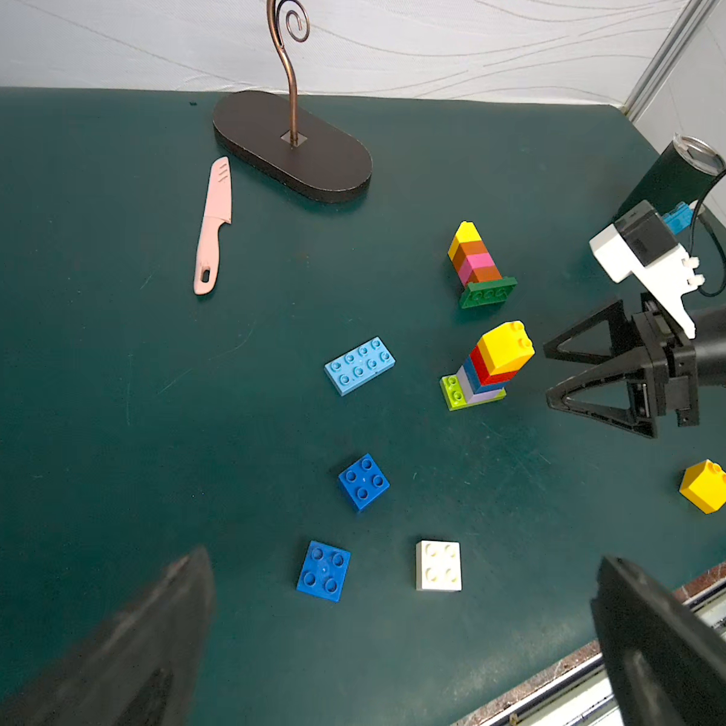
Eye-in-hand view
Consider two statements: the light-blue long brick at (360,365) is to the right of the loose yellow brick at (708,486), and the light-blue long brick at (360,365) is to the left of the loose yellow brick at (708,486). Which statement holds, the first claim or the second claim?
=> The second claim
Turning the photo upside down by flipping it top to bottom, on which side would the lime-based tower at (490,372) appear, right or left?
=> Right
Moving the center of a region of interest from the lime-based tower at (490,372) over to the light-blue long brick at (360,365), is the horizontal move to the left or right?
=> Left
For the green-based tower at (477,264) to be kept by the crop, which half of the frame should be trimmed off, right or left?
=> Left
Is the x-value of the loose yellow brick at (708,486) larger than that of the green-based tower at (477,264) in the image?
=> Yes
